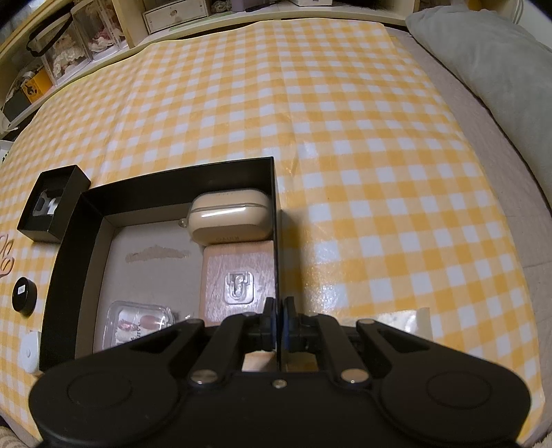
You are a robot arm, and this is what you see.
How should the beige earbud case at (229, 216) be displaced, using the camera's left/right, up/down and forward/back directions, so that it sits where the pink wooden square at (218, 267) is? left by 1.0 centimetres; down by 4.0 centimetres; forward by 0.6 centimetres
Is the beige earbud case at (229, 216) narrower than 3.2 centimetres or not? nope
Measured from the camera's view, what's the offset of the beige earbud case at (229, 216) from the large black box at (165, 179) in left/right, up/down and forward/back? right by 5.7 centimetres; down by 3.3 centimetres; back by 0.3 centimetres
